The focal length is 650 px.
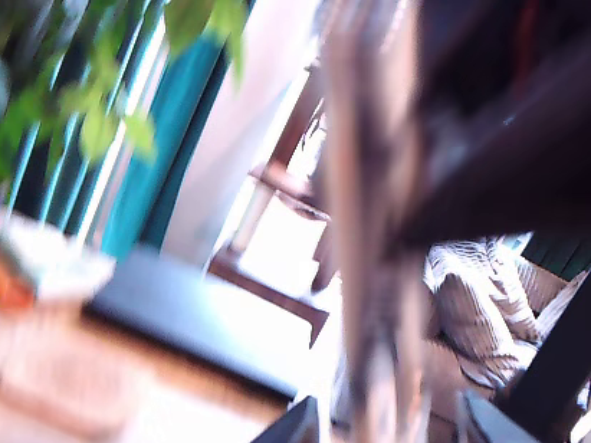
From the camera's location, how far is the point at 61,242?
70.2 cm

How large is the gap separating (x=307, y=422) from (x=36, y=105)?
24.74 inches

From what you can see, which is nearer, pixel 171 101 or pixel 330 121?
pixel 330 121

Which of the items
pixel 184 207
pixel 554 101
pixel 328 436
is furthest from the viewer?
pixel 184 207

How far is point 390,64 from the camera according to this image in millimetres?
82

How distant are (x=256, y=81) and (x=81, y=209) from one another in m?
0.849

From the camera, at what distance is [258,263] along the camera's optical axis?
206.0 centimetres

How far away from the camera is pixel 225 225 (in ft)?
6.850

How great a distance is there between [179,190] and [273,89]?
41.2cm

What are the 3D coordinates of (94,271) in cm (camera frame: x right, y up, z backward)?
(-19.8, -5.0, -67.2)

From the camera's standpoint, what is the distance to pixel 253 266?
202.8 centimetres

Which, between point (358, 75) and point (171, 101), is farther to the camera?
point (171, 101)

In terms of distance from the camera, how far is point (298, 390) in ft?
2.101

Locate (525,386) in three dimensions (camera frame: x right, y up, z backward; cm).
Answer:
(17.5, -12.6, -47.5)

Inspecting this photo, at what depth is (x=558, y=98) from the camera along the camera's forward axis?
0.104 m

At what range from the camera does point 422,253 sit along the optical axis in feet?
0.326

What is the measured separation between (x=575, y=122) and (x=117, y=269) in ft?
2.101

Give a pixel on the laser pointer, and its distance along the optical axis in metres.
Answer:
(370, 291), 0.099 metres
